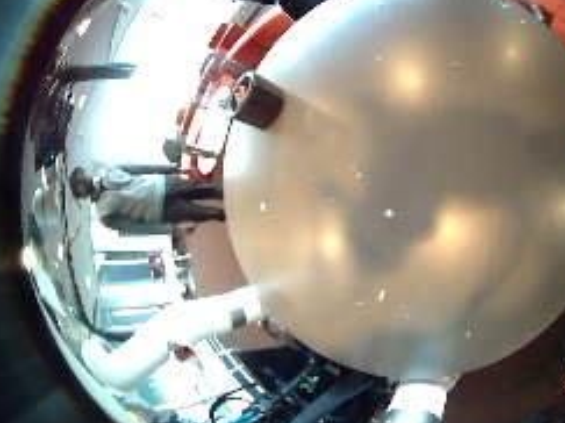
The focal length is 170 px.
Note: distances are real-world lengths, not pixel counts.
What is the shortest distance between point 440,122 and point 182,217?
1461 mm

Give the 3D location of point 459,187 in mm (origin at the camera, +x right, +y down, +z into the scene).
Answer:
(194, -24, 127)

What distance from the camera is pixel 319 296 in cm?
29.2

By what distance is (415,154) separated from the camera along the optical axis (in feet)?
0.545

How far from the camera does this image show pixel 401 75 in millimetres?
166

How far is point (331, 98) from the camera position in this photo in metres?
0.265

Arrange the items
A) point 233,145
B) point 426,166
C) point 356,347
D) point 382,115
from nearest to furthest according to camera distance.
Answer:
1. point 426,166
2. point 382,115
3. point 356,347
4. point 233,145

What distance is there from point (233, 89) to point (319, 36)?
245 millimetres

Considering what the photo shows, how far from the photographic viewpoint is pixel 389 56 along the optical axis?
0.175 meters

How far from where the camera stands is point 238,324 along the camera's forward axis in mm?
407

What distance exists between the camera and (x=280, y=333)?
51.6cm

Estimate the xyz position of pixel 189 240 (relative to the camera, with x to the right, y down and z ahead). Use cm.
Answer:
(-202.5, 63.4, 370.9)

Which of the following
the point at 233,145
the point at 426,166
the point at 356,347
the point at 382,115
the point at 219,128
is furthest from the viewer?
the point at 219,128

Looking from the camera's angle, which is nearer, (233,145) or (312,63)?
(312,63)

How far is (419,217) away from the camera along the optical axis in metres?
0.166

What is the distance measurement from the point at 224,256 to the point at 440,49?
2680 millimetres

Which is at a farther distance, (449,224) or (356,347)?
(356,347)

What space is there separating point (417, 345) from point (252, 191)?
455 millimetres

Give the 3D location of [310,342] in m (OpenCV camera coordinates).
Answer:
(0.040, 0.275, 0.317)

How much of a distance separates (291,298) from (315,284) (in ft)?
0.263

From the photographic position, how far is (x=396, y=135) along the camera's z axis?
0.183 metres

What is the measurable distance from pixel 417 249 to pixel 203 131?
7.603 feet
